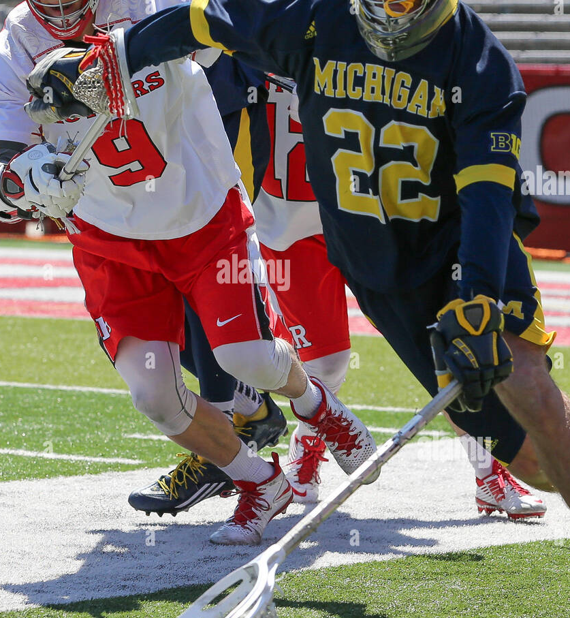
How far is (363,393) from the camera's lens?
48.5 feet

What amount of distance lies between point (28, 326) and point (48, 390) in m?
5.03

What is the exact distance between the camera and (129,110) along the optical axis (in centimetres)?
748

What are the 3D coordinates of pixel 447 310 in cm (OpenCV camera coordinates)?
(38, 0, 666)

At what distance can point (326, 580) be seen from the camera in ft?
26.5

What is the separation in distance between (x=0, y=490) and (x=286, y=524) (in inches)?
41.1

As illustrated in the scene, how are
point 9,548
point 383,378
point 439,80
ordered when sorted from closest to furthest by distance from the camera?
point 439,80, point 9,548, point 383,378

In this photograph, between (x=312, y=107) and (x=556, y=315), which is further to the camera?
(x=556, y=315)

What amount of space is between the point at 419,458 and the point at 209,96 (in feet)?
10.1

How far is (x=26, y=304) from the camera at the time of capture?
2198cm

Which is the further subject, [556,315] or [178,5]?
[556,315]

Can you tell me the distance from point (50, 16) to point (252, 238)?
121 centimetres

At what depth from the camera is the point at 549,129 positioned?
2978cm

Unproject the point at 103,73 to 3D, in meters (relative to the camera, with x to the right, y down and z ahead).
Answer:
(-0.47, -0.61, 7.36)

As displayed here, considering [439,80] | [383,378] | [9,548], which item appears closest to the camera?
[439,80]

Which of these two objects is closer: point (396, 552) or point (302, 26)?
point (302, 26)

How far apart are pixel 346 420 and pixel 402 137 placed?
107 inches

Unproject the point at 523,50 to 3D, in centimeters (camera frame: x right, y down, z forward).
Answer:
(298, -323, 3575)

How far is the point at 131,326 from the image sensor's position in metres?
8.81

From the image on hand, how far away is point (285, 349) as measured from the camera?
9.06m

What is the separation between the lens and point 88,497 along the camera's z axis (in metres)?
9.95

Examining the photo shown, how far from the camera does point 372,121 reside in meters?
7.20

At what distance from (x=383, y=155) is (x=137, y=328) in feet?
5.89
